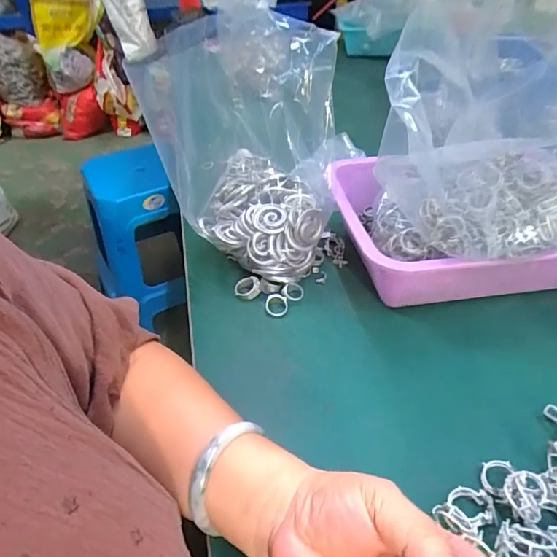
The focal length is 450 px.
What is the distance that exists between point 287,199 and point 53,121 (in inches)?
96.29

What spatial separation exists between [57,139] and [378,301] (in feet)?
8.377

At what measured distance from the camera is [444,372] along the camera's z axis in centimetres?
41.7

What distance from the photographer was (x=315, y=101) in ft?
1.457

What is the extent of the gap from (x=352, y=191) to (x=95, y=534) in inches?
20.36

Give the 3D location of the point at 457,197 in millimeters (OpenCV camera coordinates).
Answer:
(157, -71, 397)

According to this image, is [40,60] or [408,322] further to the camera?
[40,60]

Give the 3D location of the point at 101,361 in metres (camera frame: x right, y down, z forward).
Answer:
(-0.109, 0.051, 0.277)

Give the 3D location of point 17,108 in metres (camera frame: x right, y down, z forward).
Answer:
(-1.371, -0.892, 2.379)

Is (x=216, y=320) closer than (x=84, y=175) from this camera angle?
Yes

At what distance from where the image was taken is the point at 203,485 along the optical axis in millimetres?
260

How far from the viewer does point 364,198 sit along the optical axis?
607 mm

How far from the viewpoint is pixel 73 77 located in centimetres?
224.9

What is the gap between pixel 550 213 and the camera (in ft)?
1.343

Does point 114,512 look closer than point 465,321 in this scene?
Yes

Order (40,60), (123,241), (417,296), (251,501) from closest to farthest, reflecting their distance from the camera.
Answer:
(251,501) < (417,296) < (123,241) < (40,60)

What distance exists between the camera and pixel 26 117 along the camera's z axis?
2.406 m

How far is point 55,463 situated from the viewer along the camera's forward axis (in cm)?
17.8

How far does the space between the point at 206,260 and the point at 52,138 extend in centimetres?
239.9

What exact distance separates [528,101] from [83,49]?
2193 millimetres

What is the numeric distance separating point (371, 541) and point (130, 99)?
2.401 m

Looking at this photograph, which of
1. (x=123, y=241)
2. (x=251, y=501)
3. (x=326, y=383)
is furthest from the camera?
(x=123, y=241)

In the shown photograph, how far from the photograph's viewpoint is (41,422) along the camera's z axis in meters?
0.183
